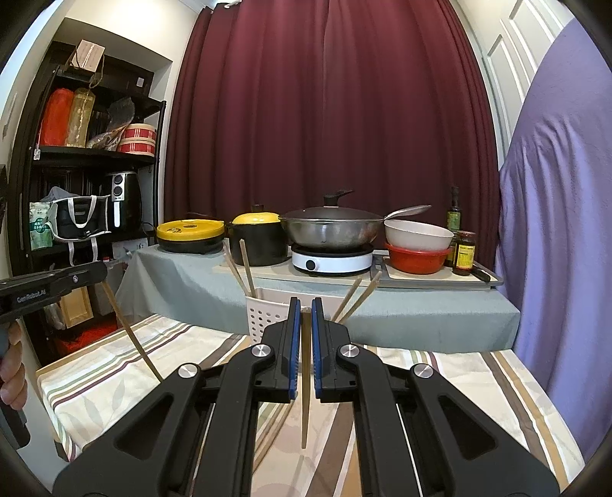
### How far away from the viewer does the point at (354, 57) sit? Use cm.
About 82.8 cm

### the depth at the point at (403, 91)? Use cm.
About 84.9 cm

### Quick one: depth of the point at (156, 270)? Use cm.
About 75.3 cm

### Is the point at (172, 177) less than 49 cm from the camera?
No

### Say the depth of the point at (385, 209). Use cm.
About 101.7 cm

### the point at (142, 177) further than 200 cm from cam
No

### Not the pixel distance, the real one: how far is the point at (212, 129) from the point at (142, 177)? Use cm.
About 49.3 cm

